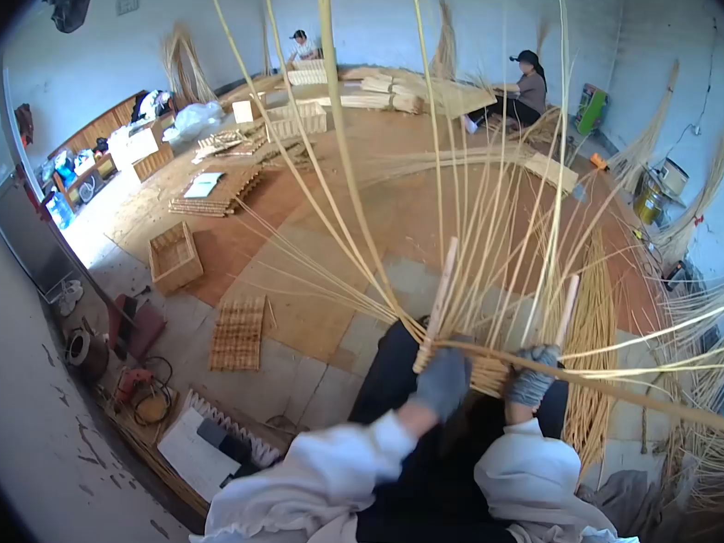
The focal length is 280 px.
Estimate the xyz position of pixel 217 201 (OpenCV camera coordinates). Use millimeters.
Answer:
(-912, -435, 1575)

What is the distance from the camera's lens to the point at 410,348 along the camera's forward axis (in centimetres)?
49.1

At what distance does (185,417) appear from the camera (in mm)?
568

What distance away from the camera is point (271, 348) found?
3.413 ft

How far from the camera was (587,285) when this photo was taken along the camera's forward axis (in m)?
1.16

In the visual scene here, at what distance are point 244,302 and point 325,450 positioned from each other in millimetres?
999

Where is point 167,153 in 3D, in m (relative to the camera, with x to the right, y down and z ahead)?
(-2.107, -1.256, 2.309)

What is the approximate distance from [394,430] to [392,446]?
22 mm

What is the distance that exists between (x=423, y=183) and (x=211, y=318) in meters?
1.47

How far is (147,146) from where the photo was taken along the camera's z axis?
78.68 inches

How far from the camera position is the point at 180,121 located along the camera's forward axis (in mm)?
2915

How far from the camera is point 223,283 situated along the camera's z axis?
1256 mm

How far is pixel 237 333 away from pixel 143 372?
49.4cm

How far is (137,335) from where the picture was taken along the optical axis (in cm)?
94.5

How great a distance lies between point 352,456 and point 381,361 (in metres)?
0.24

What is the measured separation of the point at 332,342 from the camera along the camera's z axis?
104.1cm

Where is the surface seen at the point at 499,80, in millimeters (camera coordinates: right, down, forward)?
(1391, -1972, 2165)

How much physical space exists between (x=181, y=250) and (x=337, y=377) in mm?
1206
